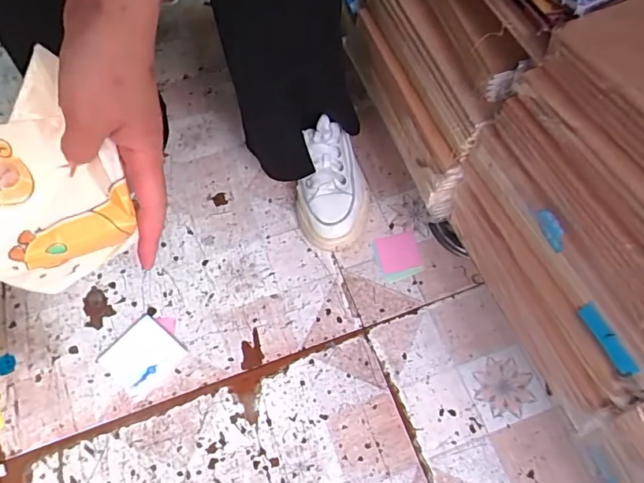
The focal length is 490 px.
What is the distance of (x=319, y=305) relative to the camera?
625mm

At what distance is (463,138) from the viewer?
481 mm

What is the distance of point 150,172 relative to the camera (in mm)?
315

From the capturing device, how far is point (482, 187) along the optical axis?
1.575 ft

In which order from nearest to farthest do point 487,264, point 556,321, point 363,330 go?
point 556,321, point 487,264, point 363,330

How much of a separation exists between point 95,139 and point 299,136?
281mm

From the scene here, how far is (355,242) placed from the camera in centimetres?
66.1

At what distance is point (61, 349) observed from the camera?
0.612m

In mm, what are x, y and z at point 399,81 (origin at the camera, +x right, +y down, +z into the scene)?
(90, -185, 571)

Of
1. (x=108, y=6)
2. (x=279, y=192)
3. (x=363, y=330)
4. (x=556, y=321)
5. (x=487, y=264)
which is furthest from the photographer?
(x=279, y=192)

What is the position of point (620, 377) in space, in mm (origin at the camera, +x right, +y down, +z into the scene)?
(231, 105, 367)

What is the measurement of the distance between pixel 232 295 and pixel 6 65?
1.957 feet

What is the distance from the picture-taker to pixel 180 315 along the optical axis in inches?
24.60

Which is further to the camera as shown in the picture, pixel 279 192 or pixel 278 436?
pixel 279 192

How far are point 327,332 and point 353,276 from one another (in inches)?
3.35

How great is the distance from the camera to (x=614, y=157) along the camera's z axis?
0.351 meters

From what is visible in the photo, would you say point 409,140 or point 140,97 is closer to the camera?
point 140,97

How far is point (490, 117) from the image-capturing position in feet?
1.482

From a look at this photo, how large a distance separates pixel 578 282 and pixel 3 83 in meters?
0.909

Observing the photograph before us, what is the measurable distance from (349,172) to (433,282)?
0.183 metres

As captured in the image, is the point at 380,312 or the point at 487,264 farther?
the point at 380,312

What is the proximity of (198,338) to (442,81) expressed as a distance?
412mm

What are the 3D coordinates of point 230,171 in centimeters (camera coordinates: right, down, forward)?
(-13.5, -10.4, 73.4)
